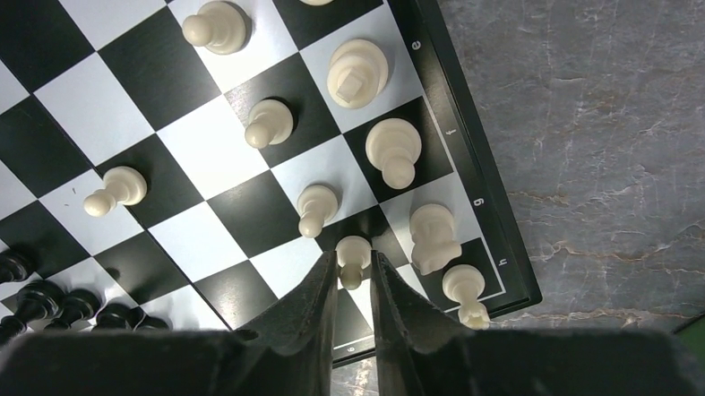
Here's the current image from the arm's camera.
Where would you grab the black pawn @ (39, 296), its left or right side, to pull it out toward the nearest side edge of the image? left
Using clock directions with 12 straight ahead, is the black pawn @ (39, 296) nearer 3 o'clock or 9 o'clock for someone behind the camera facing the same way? 9 o'clock
